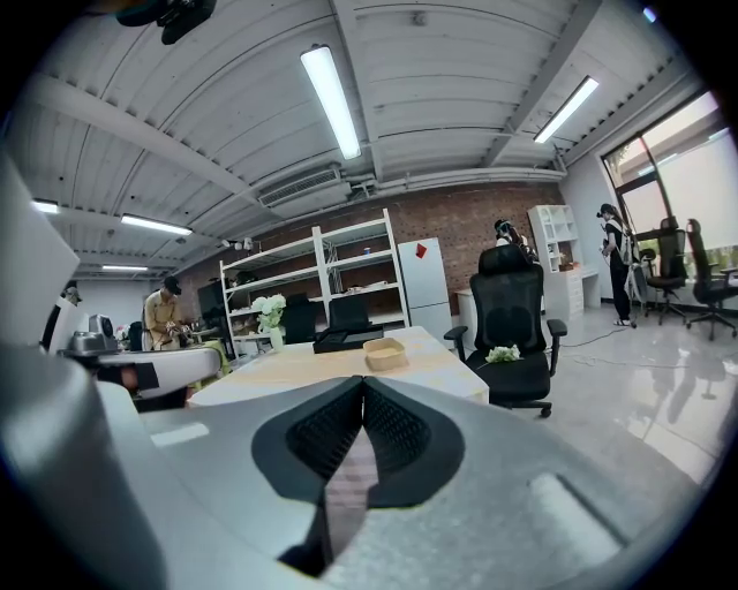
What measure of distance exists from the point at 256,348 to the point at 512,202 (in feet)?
18.19

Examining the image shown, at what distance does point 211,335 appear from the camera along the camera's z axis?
3138 millimetres

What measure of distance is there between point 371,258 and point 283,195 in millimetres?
1596

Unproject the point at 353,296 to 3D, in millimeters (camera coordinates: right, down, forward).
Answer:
(-133, 66, 2046)

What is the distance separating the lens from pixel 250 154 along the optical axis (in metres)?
1.54

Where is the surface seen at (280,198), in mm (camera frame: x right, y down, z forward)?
(-1218, -1346, 2219)

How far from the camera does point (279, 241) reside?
9.883 feet

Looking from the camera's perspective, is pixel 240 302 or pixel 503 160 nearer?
pixel 503 160

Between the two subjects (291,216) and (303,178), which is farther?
(291,216)

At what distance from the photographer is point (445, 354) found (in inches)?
18.52

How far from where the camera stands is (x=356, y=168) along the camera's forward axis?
2.32 metres

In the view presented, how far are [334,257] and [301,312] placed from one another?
1.10 metres

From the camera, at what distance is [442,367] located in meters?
0.40

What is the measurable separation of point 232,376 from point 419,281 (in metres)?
1.97

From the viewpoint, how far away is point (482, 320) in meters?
1.08

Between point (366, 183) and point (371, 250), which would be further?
point (371, 250)

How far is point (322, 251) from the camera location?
2237mm

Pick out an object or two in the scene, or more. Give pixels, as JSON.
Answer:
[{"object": "container", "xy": [385, 353]}]
